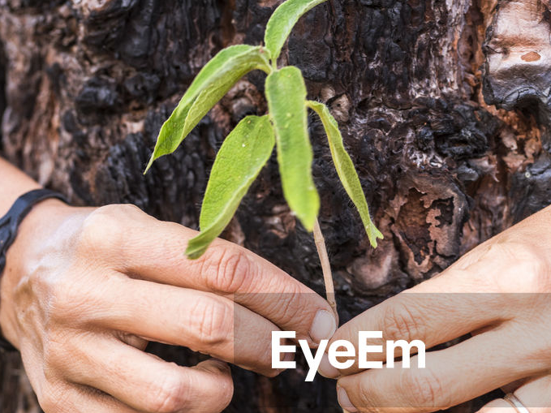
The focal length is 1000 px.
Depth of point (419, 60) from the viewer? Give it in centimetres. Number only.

38

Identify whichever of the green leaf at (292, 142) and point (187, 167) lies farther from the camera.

point (187, 167)

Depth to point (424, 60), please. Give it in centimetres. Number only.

38

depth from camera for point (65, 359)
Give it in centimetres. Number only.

36

